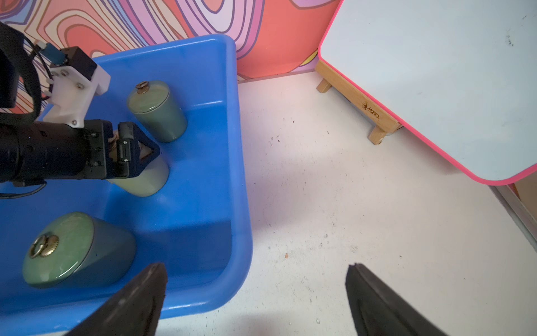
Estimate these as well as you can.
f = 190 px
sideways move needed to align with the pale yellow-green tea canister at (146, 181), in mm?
Relative to the jaws, the side-to-side position of the pale yellow-green tea canister at (146, 181) is 195 mm to the left.
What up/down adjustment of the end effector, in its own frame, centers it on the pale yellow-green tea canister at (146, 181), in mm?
The gripper's vertical error to the pale yellow-green tea canister at (146, 181), expressed in its own frame, is 74 mm down.
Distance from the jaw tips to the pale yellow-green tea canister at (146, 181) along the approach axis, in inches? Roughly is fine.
Along where the gripper points, the separation between its tips and the pale yellow-green tea canister at (146, 181) is 8 in.
